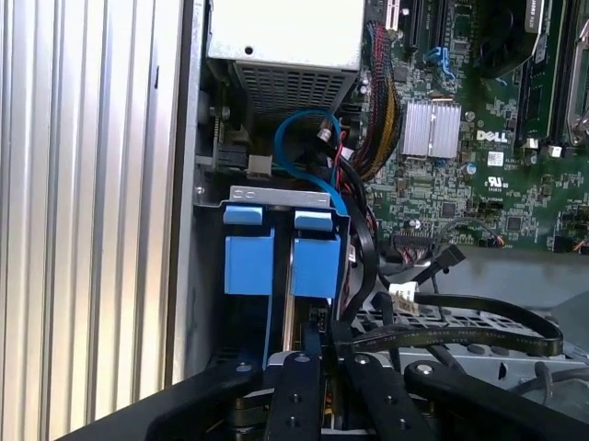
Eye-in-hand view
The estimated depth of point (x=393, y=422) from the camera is 8cm.
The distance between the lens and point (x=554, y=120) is 29cm.
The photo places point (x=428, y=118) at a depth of 29cm.
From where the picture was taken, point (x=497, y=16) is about 25cm away.
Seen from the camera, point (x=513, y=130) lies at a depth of 30cm.
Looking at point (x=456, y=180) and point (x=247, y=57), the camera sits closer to point (x=247, y=57).
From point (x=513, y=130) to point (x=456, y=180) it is 6cm.
